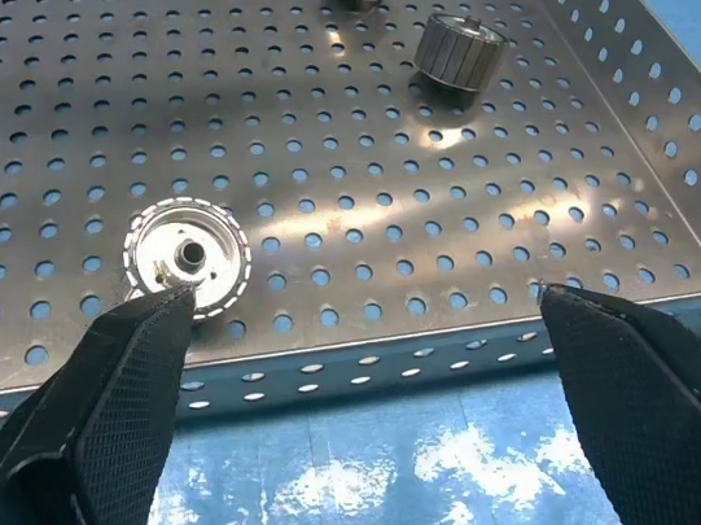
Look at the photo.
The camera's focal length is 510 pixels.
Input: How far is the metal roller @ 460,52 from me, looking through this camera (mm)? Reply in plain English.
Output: Looking through the camera, the metal roller @ 460,52 is about 222 millimeters away.
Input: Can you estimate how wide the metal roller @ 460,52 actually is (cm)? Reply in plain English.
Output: The real width of the metal roller @ 460,52 is roughly 3.5 centimeters.
